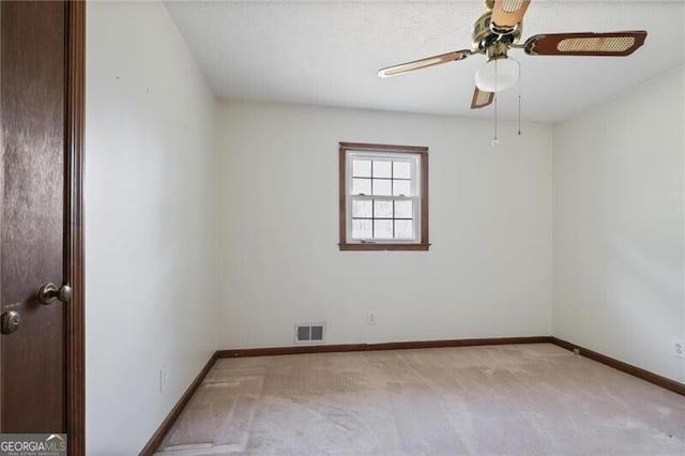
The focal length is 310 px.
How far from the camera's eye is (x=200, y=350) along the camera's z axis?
2523mm

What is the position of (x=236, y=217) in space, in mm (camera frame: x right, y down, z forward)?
(-1056, -101, 3068)

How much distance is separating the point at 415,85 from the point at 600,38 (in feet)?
5.04

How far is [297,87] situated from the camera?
2.76m

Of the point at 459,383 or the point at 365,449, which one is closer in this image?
the point at 365,449

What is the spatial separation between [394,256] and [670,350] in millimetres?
2299

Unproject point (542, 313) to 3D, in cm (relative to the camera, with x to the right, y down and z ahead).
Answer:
(228, 97, 354)

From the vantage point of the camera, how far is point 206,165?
2703 millimetres

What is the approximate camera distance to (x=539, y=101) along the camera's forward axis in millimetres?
2992

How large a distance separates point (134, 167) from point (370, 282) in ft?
7.74

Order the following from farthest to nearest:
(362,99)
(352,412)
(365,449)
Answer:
1. (362,99)
2. (352,412)
3. (365,449)

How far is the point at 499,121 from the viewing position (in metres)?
3.50

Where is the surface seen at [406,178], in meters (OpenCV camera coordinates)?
(0.71, -0.55, 3.44)

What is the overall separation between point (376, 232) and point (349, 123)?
1190 mm

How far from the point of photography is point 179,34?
2.02 meters

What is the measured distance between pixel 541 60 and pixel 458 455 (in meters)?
2.68

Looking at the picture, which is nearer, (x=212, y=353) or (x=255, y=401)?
(x=255, y=401)

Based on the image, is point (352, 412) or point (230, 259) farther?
point (230, 259)

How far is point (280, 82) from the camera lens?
269cm

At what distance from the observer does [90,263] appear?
3.84 ft

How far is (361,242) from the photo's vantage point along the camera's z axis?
3.27 metres

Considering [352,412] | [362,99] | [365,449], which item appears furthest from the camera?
[362,99]

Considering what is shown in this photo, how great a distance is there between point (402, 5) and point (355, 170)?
1.72m
